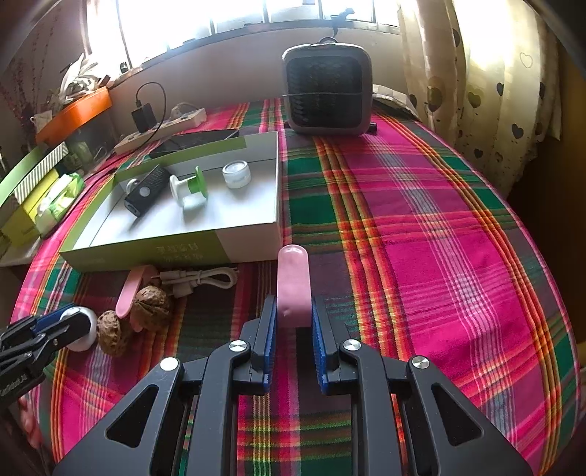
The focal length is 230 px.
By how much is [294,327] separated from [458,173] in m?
0.263

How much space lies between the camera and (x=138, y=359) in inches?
4.44

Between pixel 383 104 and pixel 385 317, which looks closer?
pixel 385 317

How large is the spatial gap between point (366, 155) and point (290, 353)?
0.228 meters

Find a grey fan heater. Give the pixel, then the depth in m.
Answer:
(327, 95), 0.232 m

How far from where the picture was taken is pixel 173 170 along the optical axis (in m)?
0.244

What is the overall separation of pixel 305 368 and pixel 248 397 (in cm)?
3.5

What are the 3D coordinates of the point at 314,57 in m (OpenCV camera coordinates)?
(0.028, -0.226, 0.200)

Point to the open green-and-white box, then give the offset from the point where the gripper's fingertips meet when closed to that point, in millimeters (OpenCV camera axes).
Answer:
(249, 241), offset (-28, -39, 10)

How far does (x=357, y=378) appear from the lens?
0.063 metres

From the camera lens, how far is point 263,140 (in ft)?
0.749

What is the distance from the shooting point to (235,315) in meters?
0.133

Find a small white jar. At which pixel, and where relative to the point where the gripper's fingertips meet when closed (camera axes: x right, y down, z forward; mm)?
(236, 174), offset (-55, -106, 78)

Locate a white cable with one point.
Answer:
(197, 280)

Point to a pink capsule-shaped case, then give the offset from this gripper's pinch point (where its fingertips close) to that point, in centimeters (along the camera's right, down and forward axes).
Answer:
(293, 282), offset (0.0, -1.7, -1.1)

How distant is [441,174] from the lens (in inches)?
8.25

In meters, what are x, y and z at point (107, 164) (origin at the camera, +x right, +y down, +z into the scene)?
(-0.456, -0.200, 0.394)

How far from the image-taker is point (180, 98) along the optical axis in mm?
472

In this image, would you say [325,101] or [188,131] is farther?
[188,131]

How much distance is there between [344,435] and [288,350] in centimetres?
5.8

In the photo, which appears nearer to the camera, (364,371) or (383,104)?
(364,371)

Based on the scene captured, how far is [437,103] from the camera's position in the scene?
0.959ft
